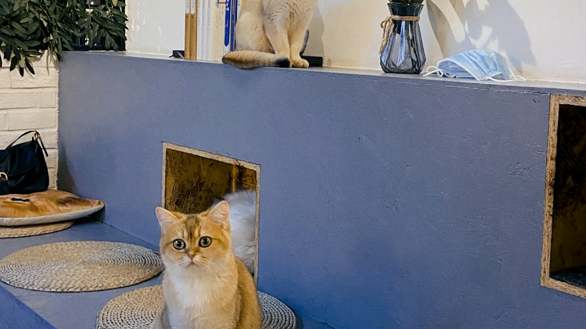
Q: Tell me how long the blue face mask is, end to end.
A. 0.36 metres
B. 0.17 metres
A: B. 0.17 metres
Q: In the real world, how long is the glass vase at pixel x=403, y=39?
A. 0.03 metres
B. 0.01 metres
C. 0.14 metres
D. 0.06 metres
A: C. 0.14 metres
